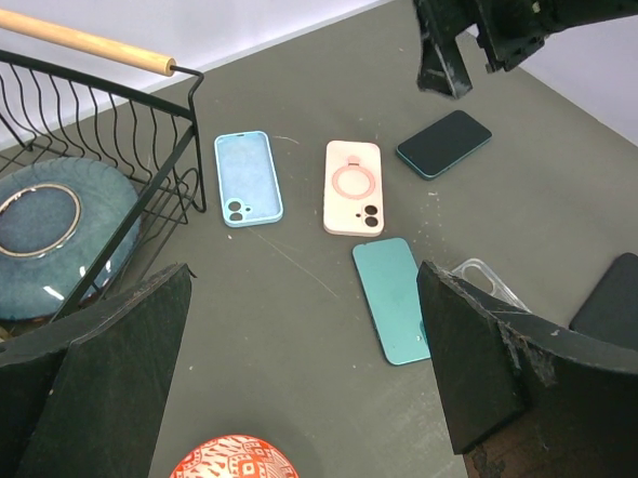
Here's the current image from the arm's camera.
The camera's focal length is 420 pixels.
**With the teal phone as the fixed target, is the light blue case seen at (248, 175) moved down or up in the image?**
down

**Getting the teal phone to the light blue case seen at (248, 175) means moving it which way on screen, right or left?**
left

**Moving 19 cm along the pointing direction, do the gripper's fingertips overshoot the light blue case seen at (248, 175)? (yes/no)**
no

